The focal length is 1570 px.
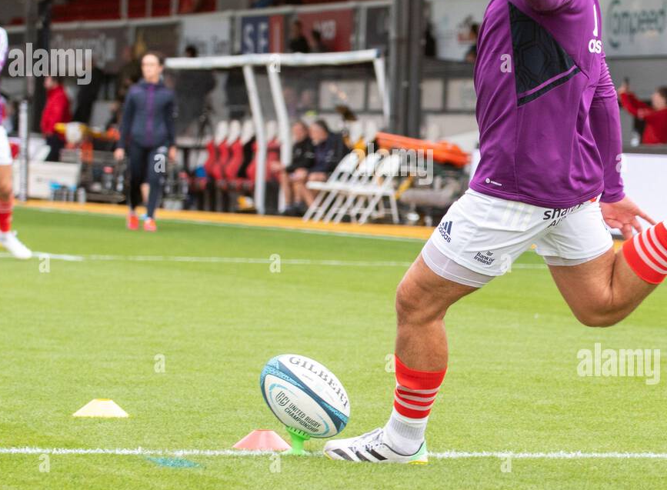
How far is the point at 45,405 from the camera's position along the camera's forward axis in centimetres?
688

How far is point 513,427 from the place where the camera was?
21.4 ft

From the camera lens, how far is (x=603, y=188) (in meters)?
5.81

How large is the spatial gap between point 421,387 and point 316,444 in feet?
2.50

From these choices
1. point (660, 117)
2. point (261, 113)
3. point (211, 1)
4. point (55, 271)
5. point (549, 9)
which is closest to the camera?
point (549, 9)

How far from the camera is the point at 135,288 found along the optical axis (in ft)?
40.4

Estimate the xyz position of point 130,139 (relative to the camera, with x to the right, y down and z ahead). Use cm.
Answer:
(-252, -131, 1958)

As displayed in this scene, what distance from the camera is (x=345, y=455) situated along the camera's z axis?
5765 millimetres

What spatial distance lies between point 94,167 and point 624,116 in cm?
907

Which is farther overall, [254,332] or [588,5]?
[254,332]

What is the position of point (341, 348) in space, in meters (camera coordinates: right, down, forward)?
(0.05, 0.59, 8.94)

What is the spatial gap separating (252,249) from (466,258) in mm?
11814

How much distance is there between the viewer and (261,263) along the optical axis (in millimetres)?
15180

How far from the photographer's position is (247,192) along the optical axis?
25.0 m

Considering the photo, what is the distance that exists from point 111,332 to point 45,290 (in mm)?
2458

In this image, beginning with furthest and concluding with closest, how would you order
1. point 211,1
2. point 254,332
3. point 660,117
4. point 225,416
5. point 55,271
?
point 211,1 → point 660,117 → point 55,271 → point 254,332 → point 225,416

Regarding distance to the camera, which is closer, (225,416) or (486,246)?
(486,246)

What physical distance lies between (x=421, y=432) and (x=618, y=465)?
0.73m

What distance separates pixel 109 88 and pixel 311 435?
27289 mm

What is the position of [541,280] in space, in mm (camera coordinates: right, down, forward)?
(1851, 316, 13940)

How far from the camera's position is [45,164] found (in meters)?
27.7

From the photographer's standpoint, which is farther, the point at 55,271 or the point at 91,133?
the point at 91,133

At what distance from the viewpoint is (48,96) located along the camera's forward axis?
30.0 meters
